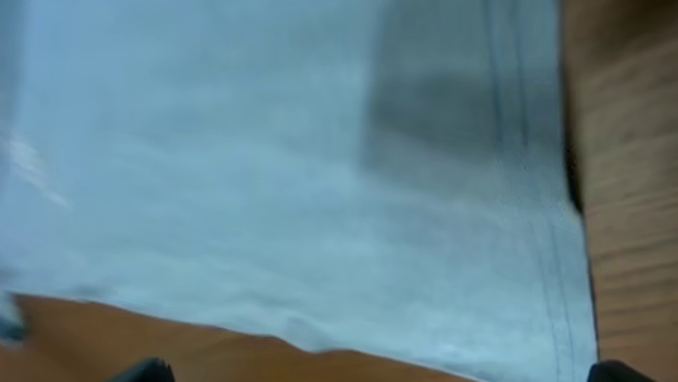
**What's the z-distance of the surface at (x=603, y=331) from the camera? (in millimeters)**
175 mm

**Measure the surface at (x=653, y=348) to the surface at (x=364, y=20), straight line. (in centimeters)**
15.6 cm

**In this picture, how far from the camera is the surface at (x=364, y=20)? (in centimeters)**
13.6 cm

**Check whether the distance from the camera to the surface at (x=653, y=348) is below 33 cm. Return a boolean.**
true

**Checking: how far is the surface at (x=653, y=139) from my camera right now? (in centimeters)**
12.2 cm

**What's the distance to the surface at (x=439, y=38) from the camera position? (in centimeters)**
13.0 cm

